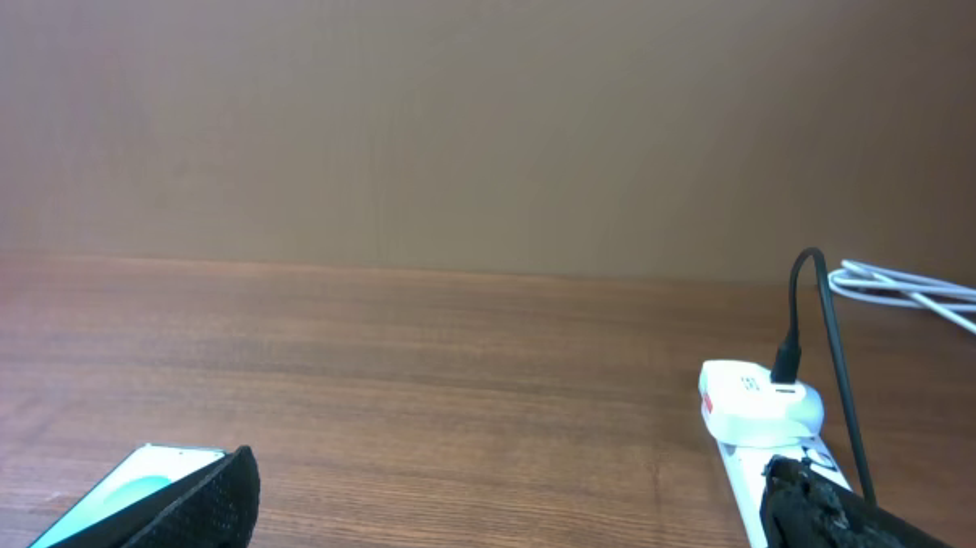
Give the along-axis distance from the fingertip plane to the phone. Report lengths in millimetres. about 186 mm
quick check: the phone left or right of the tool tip left
